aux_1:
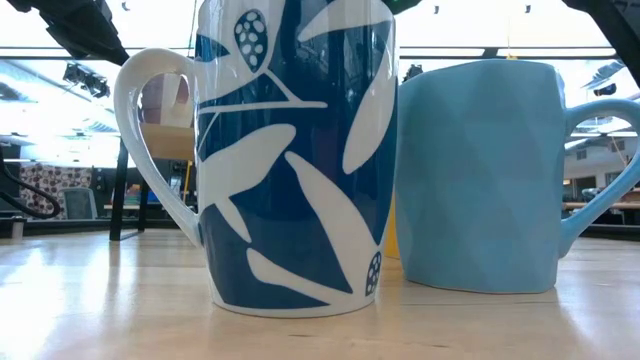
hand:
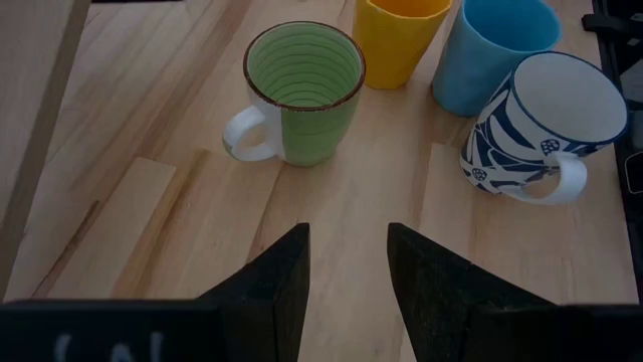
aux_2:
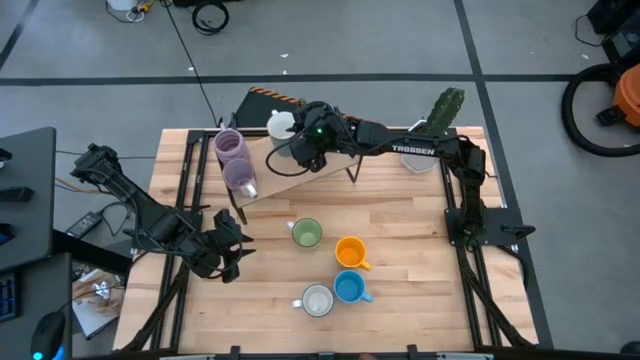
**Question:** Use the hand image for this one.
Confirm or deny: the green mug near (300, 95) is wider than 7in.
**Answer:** no

